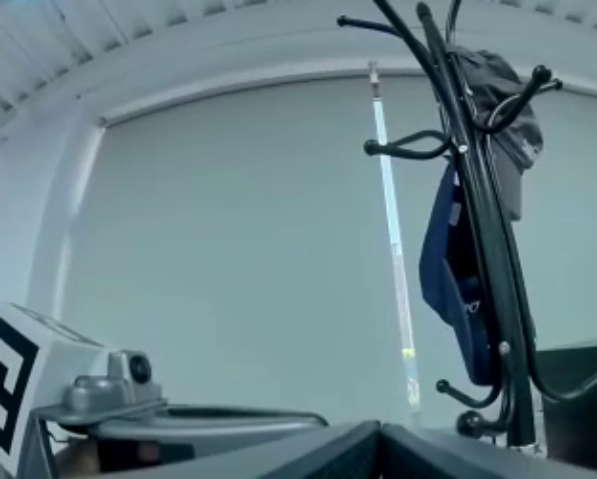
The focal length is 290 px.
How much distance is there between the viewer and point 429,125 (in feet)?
4.190

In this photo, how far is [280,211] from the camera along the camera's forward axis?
4.148 ft

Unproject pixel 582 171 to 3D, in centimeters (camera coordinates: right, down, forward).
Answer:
(138.6, -41.8, 101.4)

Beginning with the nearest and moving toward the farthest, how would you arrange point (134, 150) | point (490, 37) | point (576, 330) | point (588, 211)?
point (576, 330) < point (588, 211) < point (490, 37) < point (134, 150)

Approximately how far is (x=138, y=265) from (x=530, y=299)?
1.711 meters

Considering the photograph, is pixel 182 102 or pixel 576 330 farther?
pixel 182 102

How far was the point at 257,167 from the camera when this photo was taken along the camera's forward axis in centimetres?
137.6

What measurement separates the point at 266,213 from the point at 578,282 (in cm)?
139.3

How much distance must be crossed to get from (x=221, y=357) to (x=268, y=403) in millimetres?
257

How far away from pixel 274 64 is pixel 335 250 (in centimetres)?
107.8

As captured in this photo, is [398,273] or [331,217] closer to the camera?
[398,273]

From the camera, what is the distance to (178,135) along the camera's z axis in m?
1.583

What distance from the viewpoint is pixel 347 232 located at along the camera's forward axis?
1166 millimetres

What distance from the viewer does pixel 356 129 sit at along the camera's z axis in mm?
1347

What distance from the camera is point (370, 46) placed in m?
1.391

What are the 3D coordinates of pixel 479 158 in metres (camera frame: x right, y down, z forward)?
(0.208, -0.106, 0.300)

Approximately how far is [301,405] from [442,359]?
55.4 cm

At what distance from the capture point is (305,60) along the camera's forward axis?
4.848ft

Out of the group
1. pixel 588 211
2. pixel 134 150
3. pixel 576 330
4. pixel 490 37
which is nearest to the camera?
pixel 576 330

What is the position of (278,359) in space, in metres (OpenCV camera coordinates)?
(-0.090, 0.440, 1.052)

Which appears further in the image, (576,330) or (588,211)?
(588,211)

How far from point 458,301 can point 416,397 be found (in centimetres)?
83.6

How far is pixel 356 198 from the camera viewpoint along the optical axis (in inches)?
47.78
